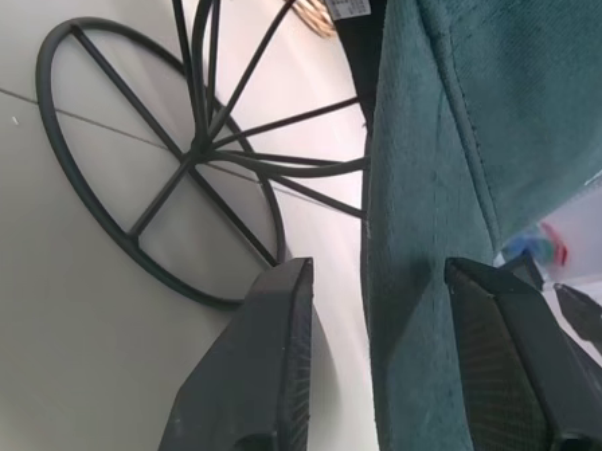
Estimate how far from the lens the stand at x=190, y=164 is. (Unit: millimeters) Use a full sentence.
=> In this image, the depth of the stand at x=190, y=164 is roughly 217 mm.
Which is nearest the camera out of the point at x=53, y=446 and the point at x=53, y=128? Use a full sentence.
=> Between the point at x=53, y=446 and the point at x=53, y=128, the one closer to the camera is the point at x=53, y=446.
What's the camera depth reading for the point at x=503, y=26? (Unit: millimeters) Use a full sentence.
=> Seen from the camera, the point at x=503, y=26 lies at a depth of 101 mm.
